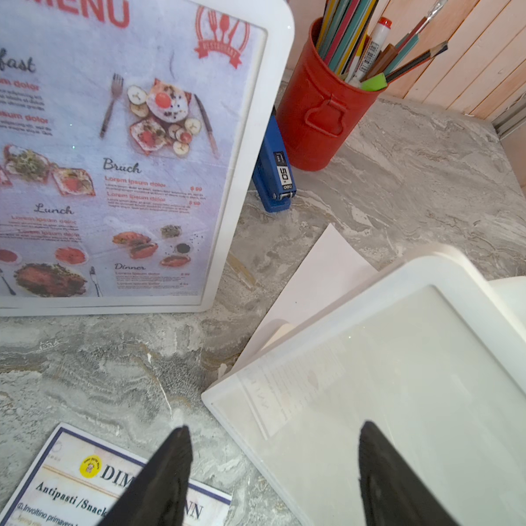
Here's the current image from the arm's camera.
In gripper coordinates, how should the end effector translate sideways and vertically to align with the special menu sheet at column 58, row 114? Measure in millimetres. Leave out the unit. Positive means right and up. (-89, 87)
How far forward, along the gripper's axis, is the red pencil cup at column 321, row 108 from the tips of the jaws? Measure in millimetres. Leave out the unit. 266
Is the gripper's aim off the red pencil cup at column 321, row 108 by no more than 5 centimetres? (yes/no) no
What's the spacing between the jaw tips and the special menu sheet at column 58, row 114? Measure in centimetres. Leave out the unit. 14.4
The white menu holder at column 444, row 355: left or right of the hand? right
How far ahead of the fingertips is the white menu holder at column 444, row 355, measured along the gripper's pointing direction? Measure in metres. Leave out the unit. 0.023
